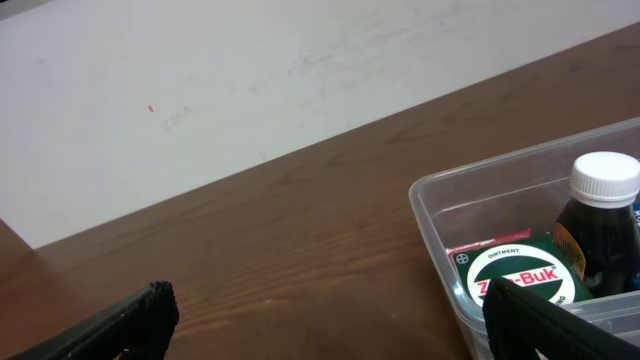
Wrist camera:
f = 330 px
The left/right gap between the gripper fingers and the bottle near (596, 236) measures 16.1 cm to the right.
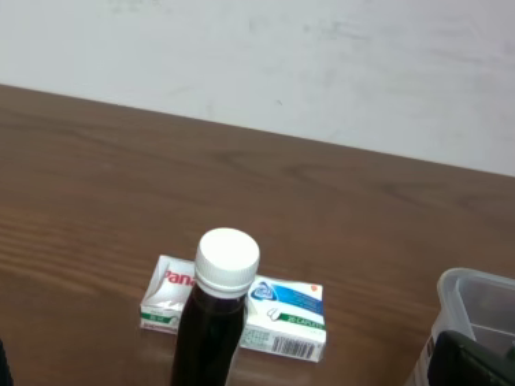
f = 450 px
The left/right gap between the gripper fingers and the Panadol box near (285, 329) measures 5.0 cm to the right.
